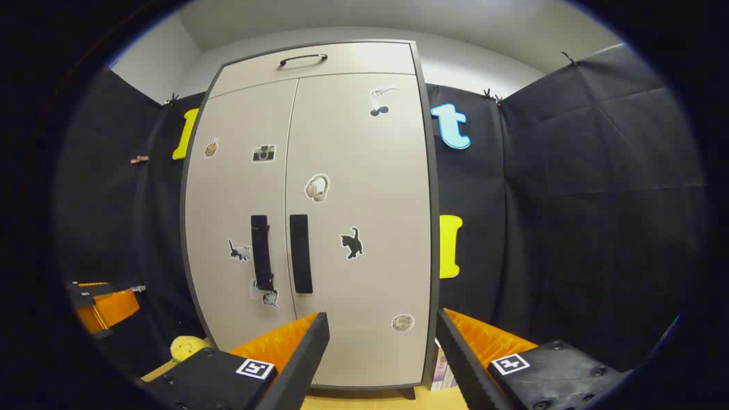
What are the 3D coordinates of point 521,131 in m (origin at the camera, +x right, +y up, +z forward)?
(0.721, 0.403, 0.784)

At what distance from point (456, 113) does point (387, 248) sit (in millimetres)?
933

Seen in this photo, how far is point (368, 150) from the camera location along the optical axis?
368mm

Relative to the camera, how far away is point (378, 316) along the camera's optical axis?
1.139 feet

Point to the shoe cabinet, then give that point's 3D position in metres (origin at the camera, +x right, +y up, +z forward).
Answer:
(308,223), at (-0.094, -0.035, 0.362)

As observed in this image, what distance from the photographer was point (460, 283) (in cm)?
92.8

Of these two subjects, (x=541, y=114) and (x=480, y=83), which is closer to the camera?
(x=541, y=114)

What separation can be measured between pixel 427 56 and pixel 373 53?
3.600 feet

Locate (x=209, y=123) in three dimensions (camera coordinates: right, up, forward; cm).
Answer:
(-37.0, 22.3, 39.3)

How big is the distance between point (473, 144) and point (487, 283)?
77.5 centimetres

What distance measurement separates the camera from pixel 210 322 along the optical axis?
0.362m

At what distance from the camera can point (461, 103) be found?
95.5cm

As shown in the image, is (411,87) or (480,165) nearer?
(411,87)

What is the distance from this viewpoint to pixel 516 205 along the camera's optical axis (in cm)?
84.8

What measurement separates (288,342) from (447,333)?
0.097 metres

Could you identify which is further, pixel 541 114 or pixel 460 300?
pixel 460 300

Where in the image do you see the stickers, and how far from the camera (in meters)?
(352, 243), 0.357 meters

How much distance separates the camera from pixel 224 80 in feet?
1.336

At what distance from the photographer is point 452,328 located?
0.350 feet
